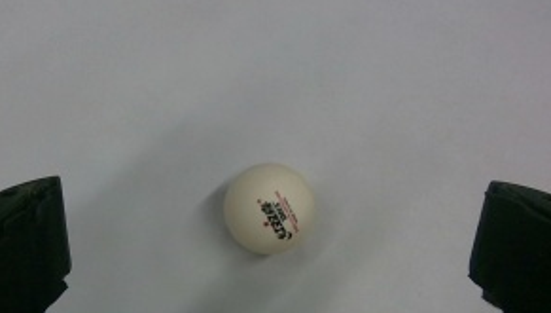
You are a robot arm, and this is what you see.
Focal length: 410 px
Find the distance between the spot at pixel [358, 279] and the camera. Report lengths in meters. 0.193 meters.
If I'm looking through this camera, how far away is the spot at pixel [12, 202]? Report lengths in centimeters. 7.0 centimeters.
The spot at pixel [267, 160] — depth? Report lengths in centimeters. 21.2 centimeters.
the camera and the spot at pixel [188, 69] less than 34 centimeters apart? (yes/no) Yes.
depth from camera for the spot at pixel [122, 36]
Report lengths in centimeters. 23.4 centimeters.
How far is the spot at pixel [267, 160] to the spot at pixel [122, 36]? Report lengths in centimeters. 11.3 centimeters.
